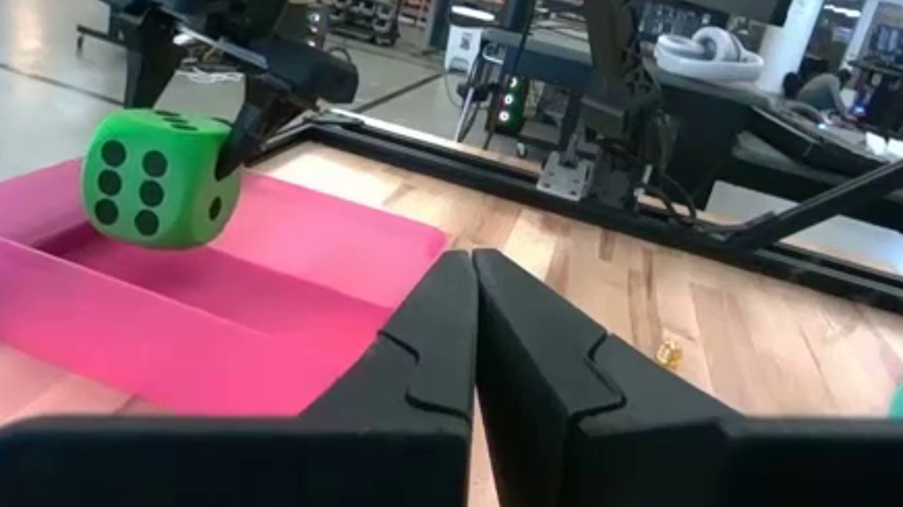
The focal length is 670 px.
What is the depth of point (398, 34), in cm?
490.3
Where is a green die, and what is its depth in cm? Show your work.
Location: (160, 203)
Edges: (83, 179), (239, 179)
Size in the image = 239 - 83 = 156 px
Physical size ≈ 9.5 cm
Depth = focal length × physical size / size in the image = 670 × 9.5 / 156 = 40.8 cm
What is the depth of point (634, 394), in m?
0.062
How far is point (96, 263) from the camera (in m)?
0.453
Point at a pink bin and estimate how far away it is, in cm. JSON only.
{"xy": [220, 327], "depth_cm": 32.3}
